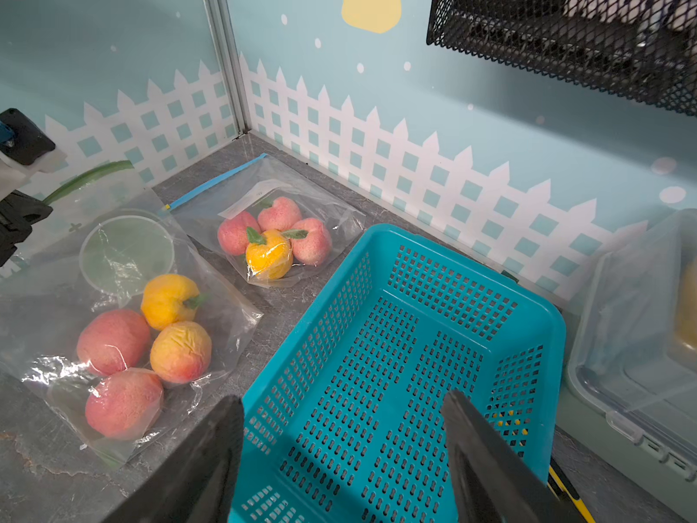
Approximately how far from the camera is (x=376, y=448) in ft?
1.18

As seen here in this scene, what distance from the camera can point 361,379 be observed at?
1.324ft

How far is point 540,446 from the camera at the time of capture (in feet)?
0.93

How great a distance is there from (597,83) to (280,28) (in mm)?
546

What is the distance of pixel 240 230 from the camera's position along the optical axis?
18.31 inches

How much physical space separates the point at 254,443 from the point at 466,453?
287 mm

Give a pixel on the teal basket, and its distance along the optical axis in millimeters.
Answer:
[381, 344], 436 millimeters

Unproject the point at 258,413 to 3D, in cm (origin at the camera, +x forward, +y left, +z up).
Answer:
(29.4, 9.0, -14.1)

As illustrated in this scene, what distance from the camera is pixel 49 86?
454 mm

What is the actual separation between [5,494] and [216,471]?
1.471 ft

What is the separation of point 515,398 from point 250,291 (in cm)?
39.2

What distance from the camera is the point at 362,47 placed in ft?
1.58

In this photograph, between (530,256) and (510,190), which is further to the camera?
(530,256)

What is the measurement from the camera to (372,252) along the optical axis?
435mm

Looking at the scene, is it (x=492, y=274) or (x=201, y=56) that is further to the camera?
(x=201, y=56)

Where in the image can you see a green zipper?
(82, 179)

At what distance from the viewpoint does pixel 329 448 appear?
1.184ft

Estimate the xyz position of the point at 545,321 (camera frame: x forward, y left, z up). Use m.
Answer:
(0.367, -0.241, -0.068)

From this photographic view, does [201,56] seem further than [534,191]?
Yes
